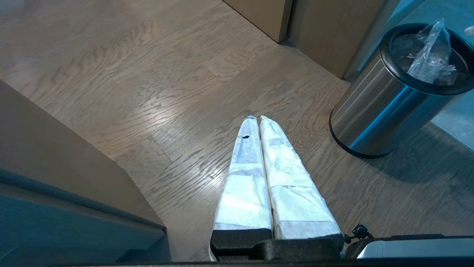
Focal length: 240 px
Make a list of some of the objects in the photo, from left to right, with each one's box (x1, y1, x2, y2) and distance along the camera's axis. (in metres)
stainless steel trash can: [329, 23, 474, 158]; 0.548 m
clear plastic bag: [391, 19, 457, 85]; 0.514 m

